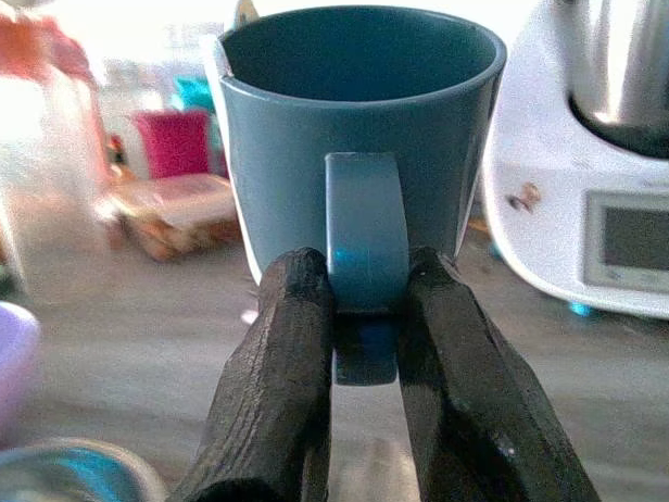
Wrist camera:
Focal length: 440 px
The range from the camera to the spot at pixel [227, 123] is 11 centimetres.
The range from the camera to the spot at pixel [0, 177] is 38 centimetres.
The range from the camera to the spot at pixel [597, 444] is 25 centimetres.
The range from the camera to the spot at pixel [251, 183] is 11 centimetres.
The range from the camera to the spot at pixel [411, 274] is 8 centimetres.
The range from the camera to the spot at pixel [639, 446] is 25 centimetres.
